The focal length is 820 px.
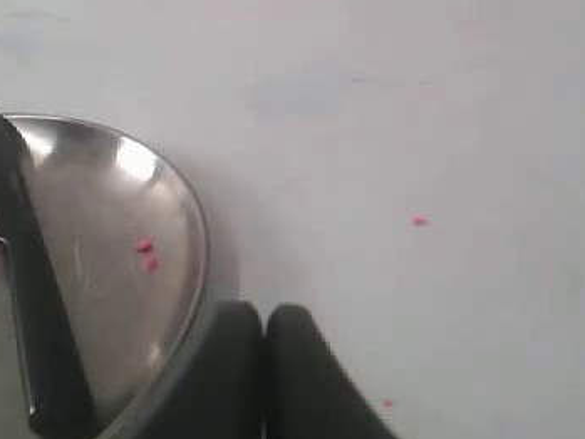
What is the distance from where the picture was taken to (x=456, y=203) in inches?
15.16

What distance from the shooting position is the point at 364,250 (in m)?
0.364

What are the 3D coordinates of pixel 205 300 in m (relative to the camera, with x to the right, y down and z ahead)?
(-0.036, 0.034, 0.347)

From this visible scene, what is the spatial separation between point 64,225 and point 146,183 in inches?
1.67

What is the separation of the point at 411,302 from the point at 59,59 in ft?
0.903

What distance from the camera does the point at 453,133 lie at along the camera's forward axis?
426 mm

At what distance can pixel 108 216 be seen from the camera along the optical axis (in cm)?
37.0

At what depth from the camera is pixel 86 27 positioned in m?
0.524

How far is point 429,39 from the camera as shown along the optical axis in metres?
0.499

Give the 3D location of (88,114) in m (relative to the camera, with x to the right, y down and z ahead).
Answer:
(-0.112, -0.057, 0.445)

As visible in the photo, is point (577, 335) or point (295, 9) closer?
point (577, 335)

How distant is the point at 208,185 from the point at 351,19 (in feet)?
0.603

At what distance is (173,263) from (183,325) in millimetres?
34

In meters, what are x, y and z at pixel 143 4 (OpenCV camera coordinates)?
(-0.101, -0.146, 0.548)

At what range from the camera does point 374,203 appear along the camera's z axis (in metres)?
0.387

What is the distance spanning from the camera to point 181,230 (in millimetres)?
362

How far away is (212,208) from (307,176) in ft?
0.165

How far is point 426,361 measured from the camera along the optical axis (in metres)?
0.318

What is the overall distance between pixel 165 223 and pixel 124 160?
48 mm

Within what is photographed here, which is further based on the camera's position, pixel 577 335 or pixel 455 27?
pixel 455 27
